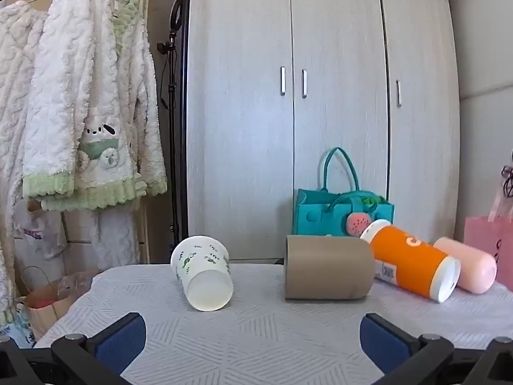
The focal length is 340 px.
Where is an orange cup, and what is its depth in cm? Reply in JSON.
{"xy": [406, 261], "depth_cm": 39.6}
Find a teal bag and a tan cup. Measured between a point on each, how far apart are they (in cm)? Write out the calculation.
Teal bag: at (321, 212), depth ≈ 90.6 cm
Tan cup: at (323, 267), depth ≈ 36.7 cm
Offset across the image ≈ 15.5 cm
Depth offset = 90.6 − 36.7 = 53.9 cm
Total distance = √(offset across the image² + depth offset²) = √(15.5² + 53.9²) = 56.1 cm
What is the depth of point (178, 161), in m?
1.076
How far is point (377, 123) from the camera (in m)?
1.058
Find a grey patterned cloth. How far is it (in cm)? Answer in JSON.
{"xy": [266, 350], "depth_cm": 28.8}
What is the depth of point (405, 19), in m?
0.968
